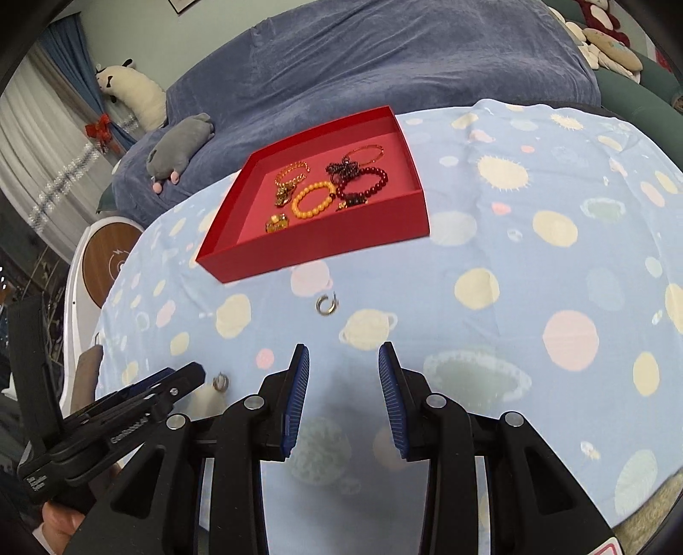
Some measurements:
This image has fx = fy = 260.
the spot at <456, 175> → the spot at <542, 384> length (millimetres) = 228
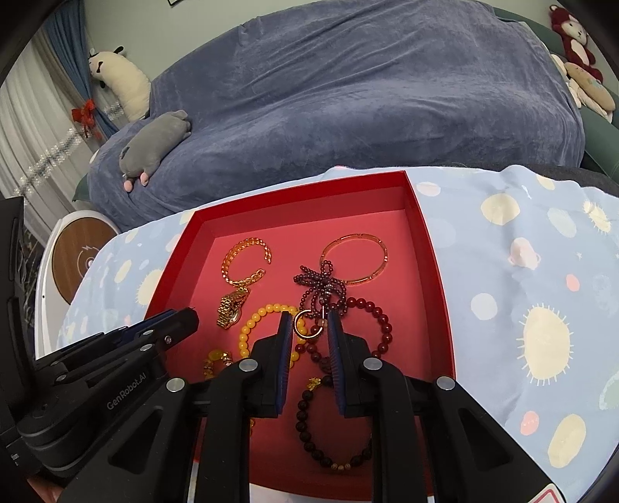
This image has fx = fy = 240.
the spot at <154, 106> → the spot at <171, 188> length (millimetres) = 861
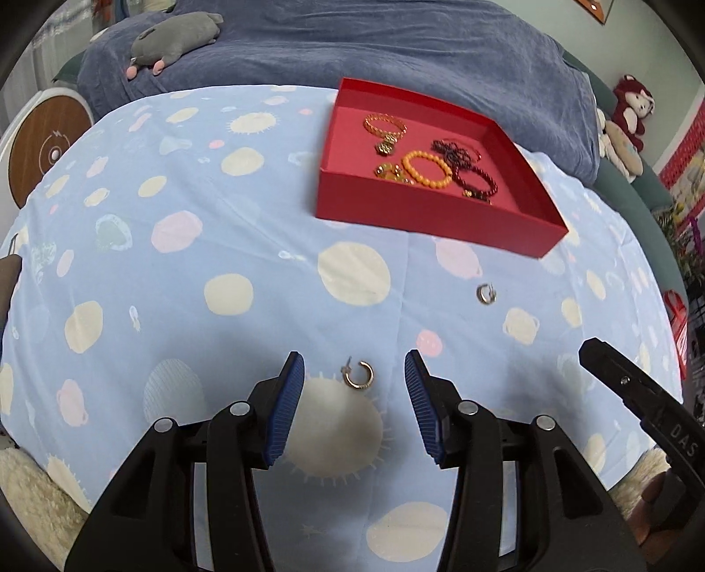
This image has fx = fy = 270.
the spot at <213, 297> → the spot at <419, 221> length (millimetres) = 165
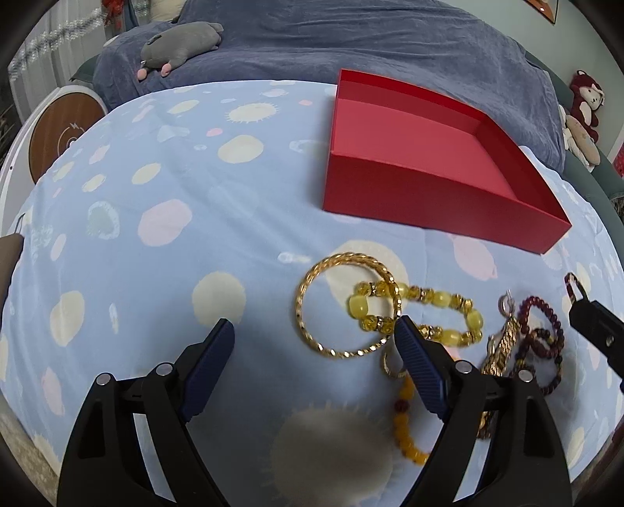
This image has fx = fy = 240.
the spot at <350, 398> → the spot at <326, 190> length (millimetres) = 121
